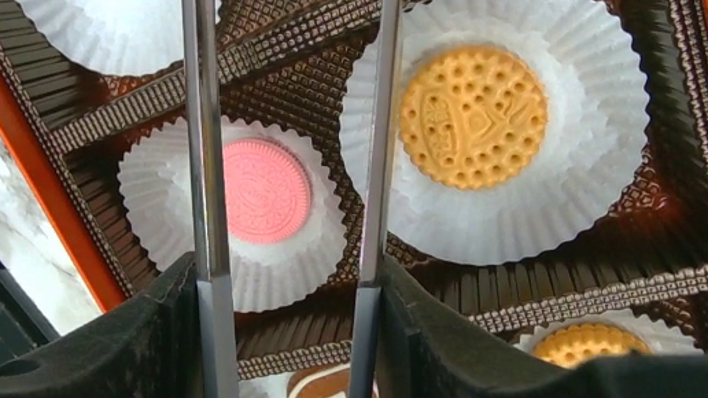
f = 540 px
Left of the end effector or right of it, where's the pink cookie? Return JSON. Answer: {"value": "left"}
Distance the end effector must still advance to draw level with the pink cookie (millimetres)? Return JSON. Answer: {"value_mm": 57}
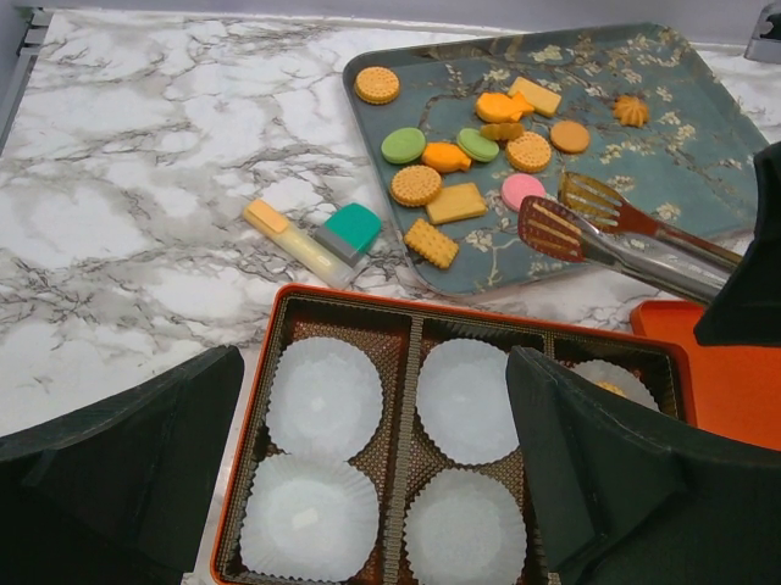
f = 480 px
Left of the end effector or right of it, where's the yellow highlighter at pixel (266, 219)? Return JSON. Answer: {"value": "left"}
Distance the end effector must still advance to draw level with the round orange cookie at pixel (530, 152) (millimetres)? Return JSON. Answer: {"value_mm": 346}
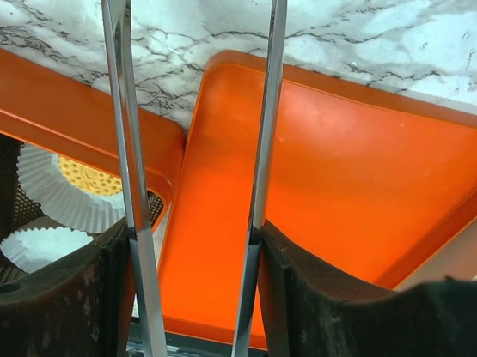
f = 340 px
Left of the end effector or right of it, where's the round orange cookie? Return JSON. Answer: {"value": "left"}
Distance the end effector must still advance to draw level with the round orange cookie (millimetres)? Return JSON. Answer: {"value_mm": 67}
